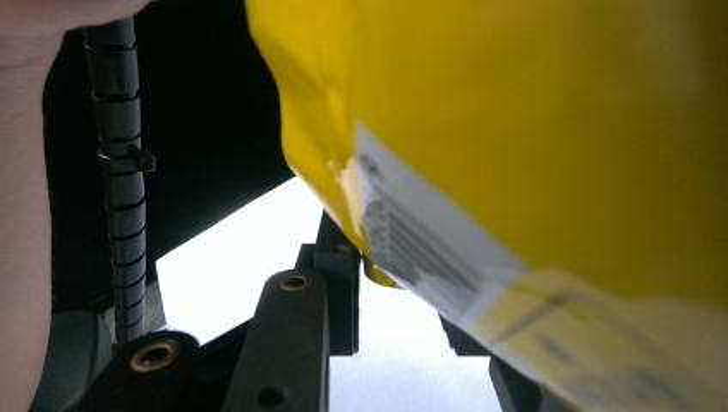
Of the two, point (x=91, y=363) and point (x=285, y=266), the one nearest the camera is point (x=91, y=363).
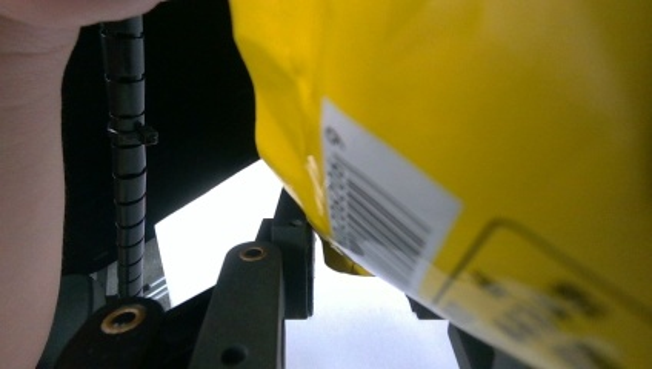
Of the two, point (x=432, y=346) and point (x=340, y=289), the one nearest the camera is point (x=432, y=346).
